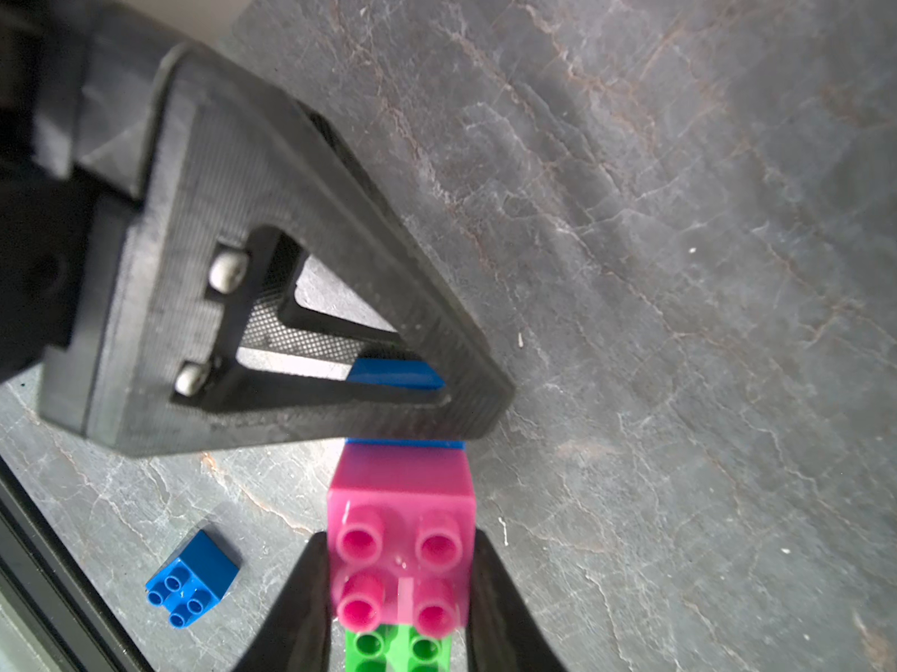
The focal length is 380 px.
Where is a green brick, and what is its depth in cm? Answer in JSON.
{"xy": [391, 649], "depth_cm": 9.2}
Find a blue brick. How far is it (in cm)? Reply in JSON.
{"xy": [189, 586], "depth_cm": 19.8}
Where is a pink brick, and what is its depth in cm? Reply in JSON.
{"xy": [402, 493], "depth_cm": 7.9}
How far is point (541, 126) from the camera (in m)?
0.144
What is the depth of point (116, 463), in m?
0.210
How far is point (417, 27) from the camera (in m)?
0.143
